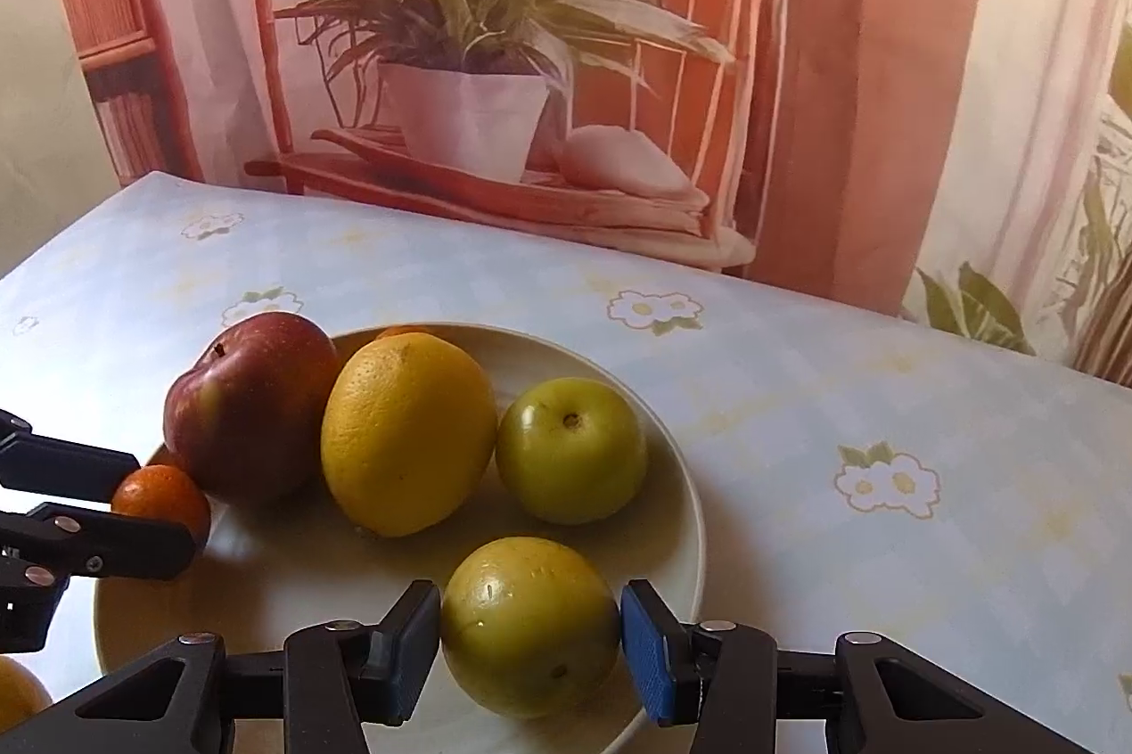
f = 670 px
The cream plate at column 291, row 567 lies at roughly 215 millimeters from the camera.
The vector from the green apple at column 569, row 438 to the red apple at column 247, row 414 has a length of 101 millimeters.
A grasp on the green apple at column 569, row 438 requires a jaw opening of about 46 millimeters.
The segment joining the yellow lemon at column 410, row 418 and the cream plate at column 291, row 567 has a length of 73 millimeters.
